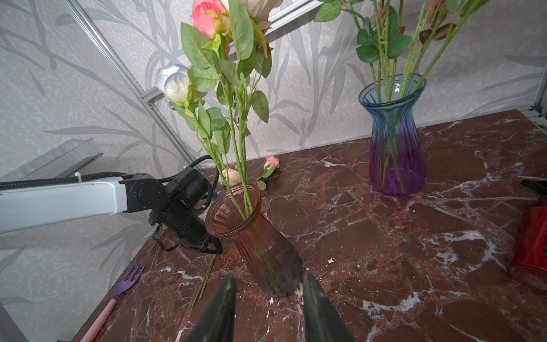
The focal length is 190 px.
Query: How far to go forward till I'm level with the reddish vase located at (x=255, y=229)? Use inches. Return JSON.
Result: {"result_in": 6.3}
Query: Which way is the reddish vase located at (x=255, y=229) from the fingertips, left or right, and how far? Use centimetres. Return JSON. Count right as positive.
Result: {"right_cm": -1.4}
